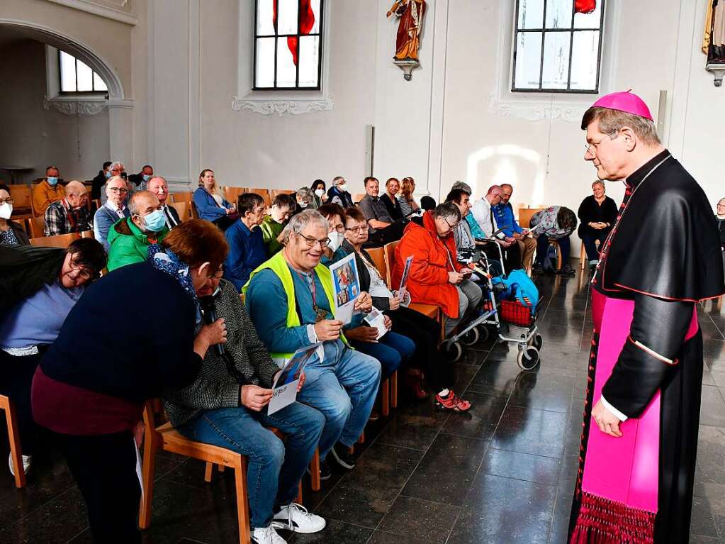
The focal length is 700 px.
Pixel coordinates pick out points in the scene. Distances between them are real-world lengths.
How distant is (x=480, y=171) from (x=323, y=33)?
3890 mm

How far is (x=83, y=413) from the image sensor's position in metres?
2.22

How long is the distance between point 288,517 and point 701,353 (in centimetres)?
190

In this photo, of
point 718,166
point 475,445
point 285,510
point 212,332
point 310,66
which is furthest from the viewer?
point 310,66

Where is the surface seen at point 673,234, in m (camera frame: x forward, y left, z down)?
(2.00, -0.89, -0.11)

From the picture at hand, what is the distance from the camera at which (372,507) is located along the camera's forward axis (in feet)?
11.1

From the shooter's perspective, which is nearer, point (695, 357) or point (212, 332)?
point (695, 357)

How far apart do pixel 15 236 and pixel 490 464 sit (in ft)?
11.2

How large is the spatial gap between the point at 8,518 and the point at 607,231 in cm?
903

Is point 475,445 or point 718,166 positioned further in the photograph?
point 718,166

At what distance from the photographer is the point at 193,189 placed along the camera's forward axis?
14.1 metres

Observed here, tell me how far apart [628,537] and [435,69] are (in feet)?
35.4

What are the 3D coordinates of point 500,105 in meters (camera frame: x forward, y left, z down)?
(11.89, -2.35, -2.83)

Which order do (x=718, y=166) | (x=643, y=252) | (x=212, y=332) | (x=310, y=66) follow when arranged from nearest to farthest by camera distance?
(x=643, y=252) → (x=212, y=332) → (x=718, y=166) → (x=310, y=66)

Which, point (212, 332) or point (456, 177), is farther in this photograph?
point (456, 177)

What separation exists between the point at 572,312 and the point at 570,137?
4674 millimetres

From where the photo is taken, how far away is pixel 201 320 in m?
2.59

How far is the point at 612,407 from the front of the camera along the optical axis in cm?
207

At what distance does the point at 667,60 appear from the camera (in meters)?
10.8

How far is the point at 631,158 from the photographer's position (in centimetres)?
212

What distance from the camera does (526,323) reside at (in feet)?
18.7

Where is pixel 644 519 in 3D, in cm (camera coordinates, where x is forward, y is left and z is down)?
(213, -86, 76)

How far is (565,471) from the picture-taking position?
3.83 m
